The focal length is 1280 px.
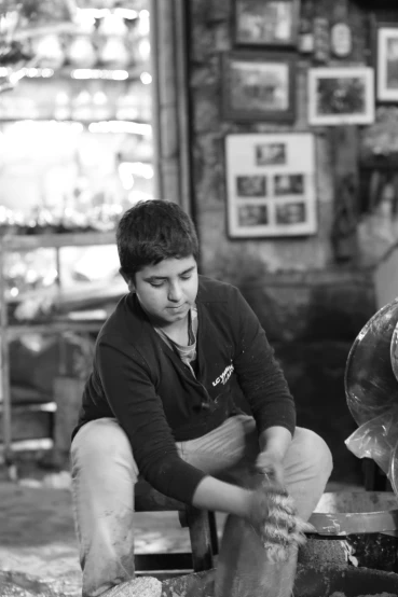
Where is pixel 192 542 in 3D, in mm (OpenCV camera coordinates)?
(-18, 688, 3576)

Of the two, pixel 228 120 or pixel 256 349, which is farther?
pixel 228 120

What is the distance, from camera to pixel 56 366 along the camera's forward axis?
26.0 feet

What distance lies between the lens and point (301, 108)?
24.0ft

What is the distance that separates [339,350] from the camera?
7396 millimetres

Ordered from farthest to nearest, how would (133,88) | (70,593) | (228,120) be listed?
(133,88)
(228,120)
(70,593)

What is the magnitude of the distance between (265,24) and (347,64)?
0.53 metres

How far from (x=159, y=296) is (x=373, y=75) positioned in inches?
170

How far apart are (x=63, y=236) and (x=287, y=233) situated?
132cm

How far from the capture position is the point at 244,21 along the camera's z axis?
23.6 ft

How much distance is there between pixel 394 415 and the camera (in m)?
3.68

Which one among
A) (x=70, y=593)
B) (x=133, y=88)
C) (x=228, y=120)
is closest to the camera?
(x=70, y=593)

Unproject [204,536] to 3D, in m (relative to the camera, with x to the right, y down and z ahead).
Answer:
(0.01, 0.67, 3.56)

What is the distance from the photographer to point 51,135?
30.3 feet

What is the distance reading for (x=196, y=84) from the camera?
7.24 meters

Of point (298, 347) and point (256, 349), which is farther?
point (298, 347)

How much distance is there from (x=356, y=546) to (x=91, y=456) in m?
0.79

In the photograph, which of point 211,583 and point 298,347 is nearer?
point 211,583

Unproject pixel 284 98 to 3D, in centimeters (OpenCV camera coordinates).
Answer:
(48, -113, 726)

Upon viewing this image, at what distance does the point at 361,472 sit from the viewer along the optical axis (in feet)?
20.2

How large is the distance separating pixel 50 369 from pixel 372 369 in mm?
4504

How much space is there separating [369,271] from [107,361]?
13.8 feet

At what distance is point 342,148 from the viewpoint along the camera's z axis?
24.1ft
